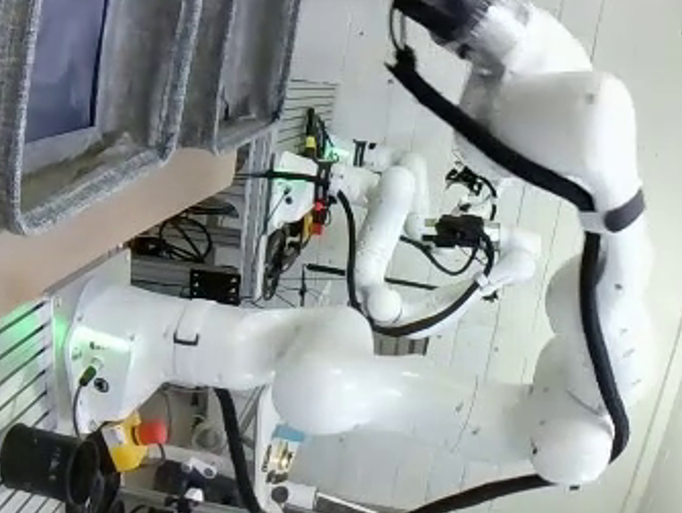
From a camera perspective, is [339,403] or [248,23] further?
[248,23]

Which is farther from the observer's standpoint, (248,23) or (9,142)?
(248,23)

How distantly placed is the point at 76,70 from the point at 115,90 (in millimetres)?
64

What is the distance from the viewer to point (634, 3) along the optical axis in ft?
10.609

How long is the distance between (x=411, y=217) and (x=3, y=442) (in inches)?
58.81

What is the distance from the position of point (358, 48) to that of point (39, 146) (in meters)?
3.119

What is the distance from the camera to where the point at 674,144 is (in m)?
3.364

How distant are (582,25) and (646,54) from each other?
1.107 ft

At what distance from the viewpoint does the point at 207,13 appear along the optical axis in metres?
0.697

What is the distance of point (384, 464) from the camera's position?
395.6 centimetres

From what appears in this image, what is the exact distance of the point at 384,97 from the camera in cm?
353.7

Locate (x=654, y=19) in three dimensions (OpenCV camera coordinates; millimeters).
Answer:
(1464, -1181, 3234)

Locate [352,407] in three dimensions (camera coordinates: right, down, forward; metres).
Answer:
(0.011, 0.174, 0.848)

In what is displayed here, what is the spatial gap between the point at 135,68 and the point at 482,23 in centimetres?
30.8

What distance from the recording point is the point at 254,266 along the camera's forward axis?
1.976m

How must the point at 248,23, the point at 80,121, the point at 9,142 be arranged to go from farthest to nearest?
the point at 248,23, the point at 80,121, the point at 9,142

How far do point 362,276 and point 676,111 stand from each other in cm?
220.4

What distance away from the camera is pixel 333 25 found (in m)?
3.495

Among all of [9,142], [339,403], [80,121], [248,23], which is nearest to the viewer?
[9,142]

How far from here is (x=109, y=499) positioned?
1.052 m

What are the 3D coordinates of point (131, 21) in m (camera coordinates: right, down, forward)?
(-0.189, -0.210, 0.624)

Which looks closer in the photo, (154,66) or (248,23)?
(154,66)

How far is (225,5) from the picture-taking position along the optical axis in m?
0.692
